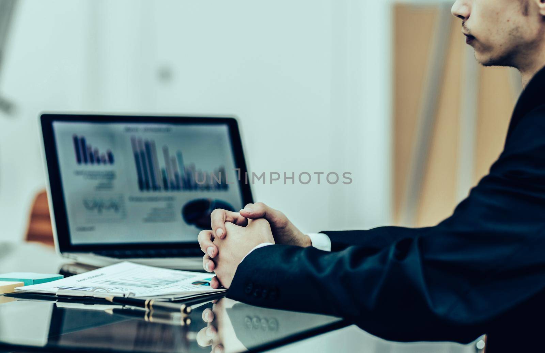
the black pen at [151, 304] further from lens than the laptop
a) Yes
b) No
b)
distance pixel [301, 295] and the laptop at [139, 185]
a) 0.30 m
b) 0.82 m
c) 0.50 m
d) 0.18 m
c)
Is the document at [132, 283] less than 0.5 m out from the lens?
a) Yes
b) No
b)
